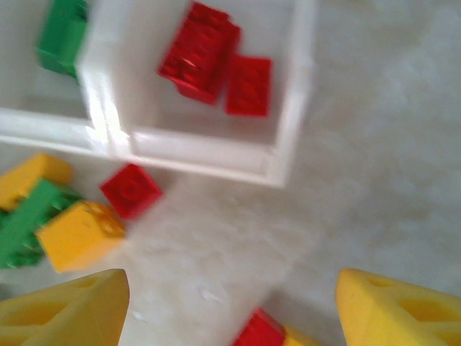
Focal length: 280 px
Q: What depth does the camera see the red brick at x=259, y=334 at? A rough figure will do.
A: About 17 centimetres.
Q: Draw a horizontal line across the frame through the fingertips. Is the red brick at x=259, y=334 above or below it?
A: Below.
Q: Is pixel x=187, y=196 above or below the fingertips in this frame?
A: Above.
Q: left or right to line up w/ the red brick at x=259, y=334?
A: Right.
